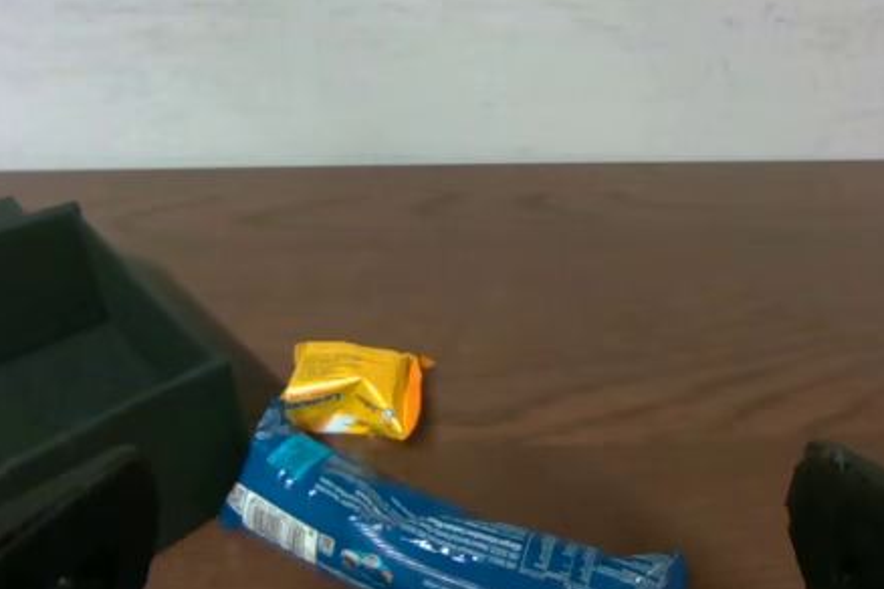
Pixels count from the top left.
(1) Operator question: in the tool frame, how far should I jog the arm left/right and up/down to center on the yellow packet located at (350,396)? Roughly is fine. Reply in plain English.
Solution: Shift 6 cm to the left and 12 cm down.
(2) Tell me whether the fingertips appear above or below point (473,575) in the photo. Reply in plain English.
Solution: In the photo, the fingertips are above point (473,575).
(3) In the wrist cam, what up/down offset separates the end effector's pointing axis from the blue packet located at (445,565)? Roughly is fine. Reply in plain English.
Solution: A correction of 12 cm down.
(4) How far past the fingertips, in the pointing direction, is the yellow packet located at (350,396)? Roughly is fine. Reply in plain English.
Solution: About 18 cm.
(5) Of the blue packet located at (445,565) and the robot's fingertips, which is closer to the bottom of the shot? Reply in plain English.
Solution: The blue packet located at (445,565) is closer to the bottom edge than the robot's fingertips.
